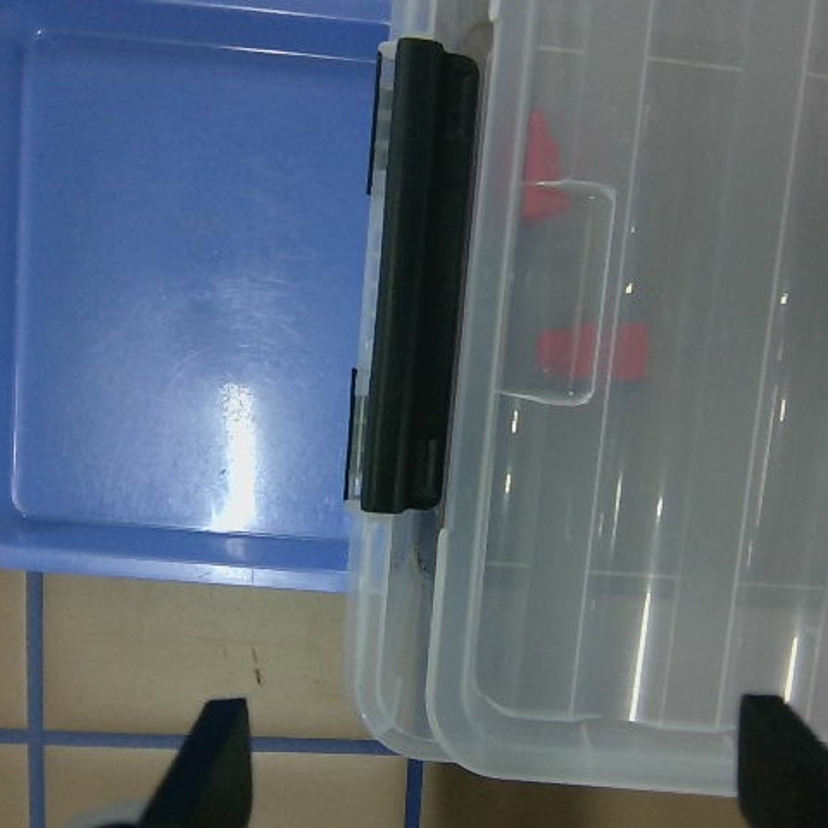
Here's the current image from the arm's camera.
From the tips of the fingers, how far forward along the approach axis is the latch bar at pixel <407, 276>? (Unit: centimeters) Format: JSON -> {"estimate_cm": 15.1}
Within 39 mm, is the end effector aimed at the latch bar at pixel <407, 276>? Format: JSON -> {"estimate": false}
